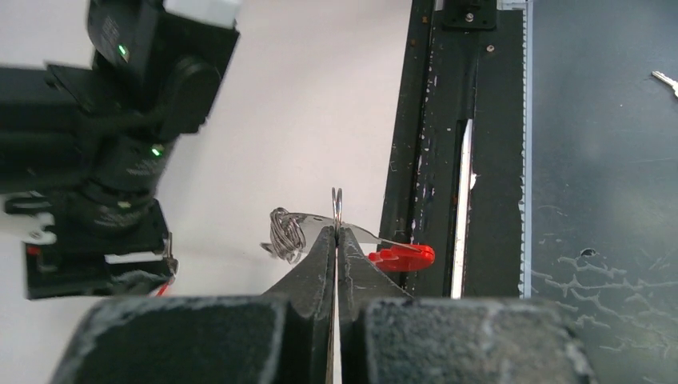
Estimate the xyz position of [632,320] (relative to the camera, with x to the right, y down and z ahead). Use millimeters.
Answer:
(288, 125, 336)

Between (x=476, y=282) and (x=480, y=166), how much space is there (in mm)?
133

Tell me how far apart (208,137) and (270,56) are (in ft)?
0.479

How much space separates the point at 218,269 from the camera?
39.9 cm

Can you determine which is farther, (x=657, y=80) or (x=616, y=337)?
(x=657, y=80)

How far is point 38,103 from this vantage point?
177 mm

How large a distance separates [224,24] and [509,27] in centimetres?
40.7

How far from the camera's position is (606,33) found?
1.443ft

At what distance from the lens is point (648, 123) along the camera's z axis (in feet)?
1.301

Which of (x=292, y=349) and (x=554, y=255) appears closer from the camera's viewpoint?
(x=292, y=349)

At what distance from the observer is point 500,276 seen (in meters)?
0.361

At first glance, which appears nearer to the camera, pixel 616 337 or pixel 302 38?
pixel 616 337

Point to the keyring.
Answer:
[337,203]

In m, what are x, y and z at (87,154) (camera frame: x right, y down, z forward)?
(-0.154, -0.024, 0.207)

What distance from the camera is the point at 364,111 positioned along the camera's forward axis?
0.446m

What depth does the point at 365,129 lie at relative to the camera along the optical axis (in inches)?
17.26

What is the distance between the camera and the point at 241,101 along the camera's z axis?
0.468 meters

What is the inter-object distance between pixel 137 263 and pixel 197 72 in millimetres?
197
